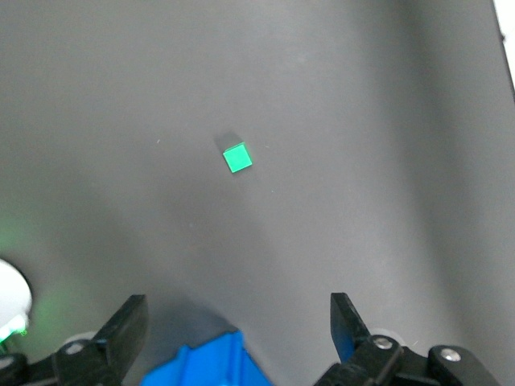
Q: The green cube is the target. How far do I shift sideways and vertically to align? Use a full sentence.
A: You point straight at the green cube after moving 0.028 m left and 0.097 m up.
Q: how far till the fingertips are even with the green cube
Use a full sentence.
A: Depth-wise, along the approach, the green cube lies in front of the fingers by 0.354 m.
